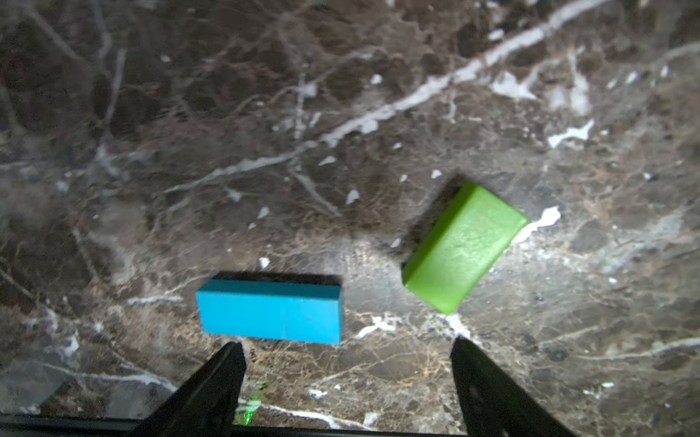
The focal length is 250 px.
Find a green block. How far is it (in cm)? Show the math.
Pixel: (472, 234)
Endpoints: (425, 300), (499, 199)
Size in the image = √((499 - 425)² + (300 - 199)²) = 125 px
Physical size ≈ 5.8 cm
Distance = focal length × physical size / size in the image = 250 × 5.8 / 125 = 11.6 cm
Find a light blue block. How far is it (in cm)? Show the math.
Pixel: (261, 310)
Endpoints: (198, 305), (343, 315)
Size in the image = √((343 - 198)² + (315 - 305)²) = 145 px
Physical size ≈ 9.0 cm
Distance = focal length × physical size / size in the image = 250 × 9.0 / 145 = 15.5 cm
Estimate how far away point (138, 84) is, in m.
0.14
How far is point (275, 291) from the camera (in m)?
0.14
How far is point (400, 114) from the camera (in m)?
0.12
